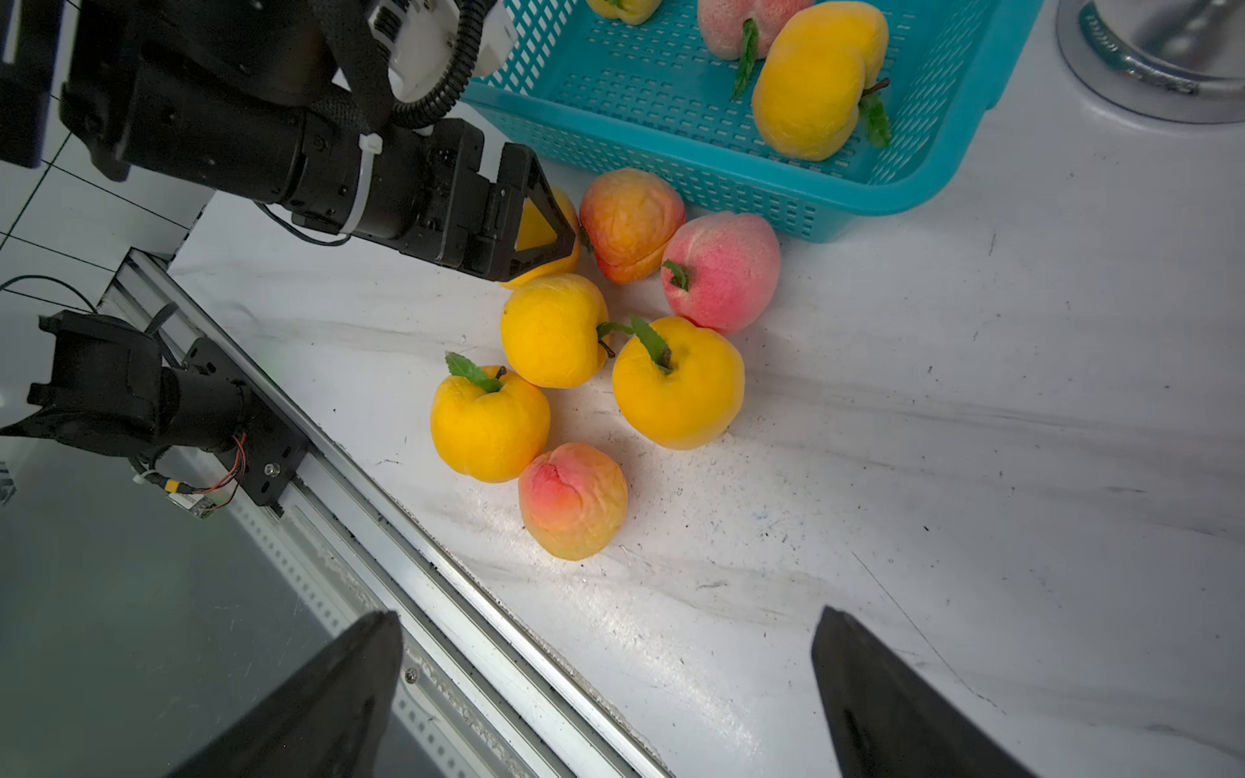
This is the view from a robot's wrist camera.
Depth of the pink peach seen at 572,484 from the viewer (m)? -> 0.253 metres.
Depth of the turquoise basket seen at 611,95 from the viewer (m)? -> 0.385 metres.
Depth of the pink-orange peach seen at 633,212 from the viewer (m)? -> 0.285 metres.
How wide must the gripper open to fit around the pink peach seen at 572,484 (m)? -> 0.065 metres.
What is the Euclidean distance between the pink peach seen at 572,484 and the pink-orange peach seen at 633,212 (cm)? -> 16.6 centimetres.
